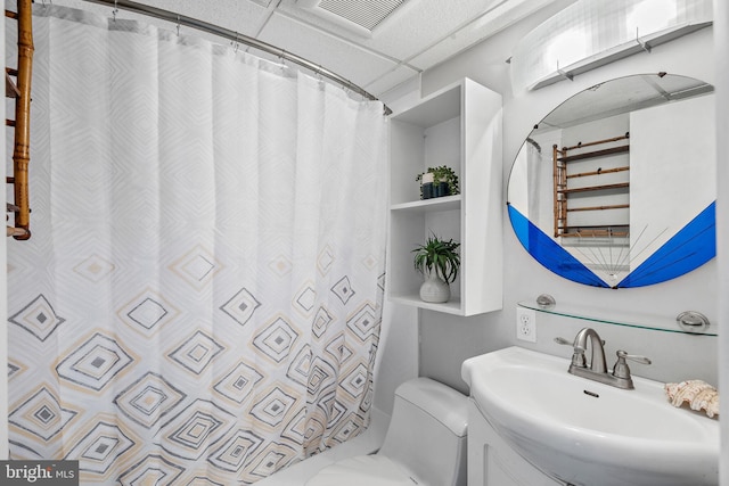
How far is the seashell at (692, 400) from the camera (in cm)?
81.6
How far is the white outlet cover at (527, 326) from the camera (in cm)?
129.7
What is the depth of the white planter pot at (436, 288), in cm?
146.8
